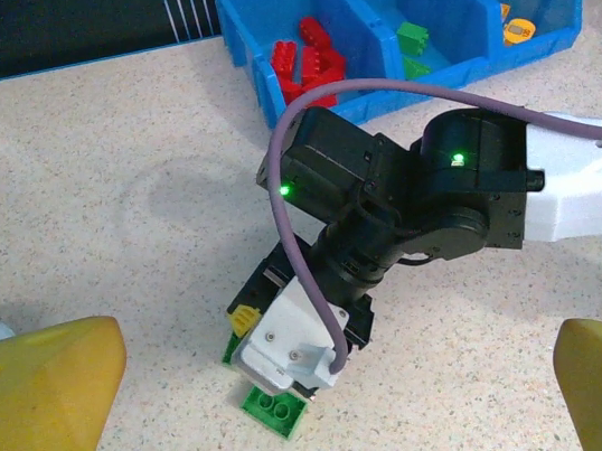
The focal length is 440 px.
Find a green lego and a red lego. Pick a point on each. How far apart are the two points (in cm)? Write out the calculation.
Green lego: pixel (279, 412), depth: about 36.5 cm
Red lego: pixel (313, 34), depth: about 63.8 cm
Offset in the image plane: about 41.1 cm
Depth offset = 63.8 - 36.5 = 27.3 cm
Total distance = sqrt(offset in the image plane^2 + depth offset^2) = sqrt(41.1^2 + 27.3^2) = 49.3 cm
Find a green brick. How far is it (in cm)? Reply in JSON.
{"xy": [415, 69], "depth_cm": 57.9}
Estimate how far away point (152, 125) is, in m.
0.574
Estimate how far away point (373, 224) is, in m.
0.270
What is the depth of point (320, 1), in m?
0.620
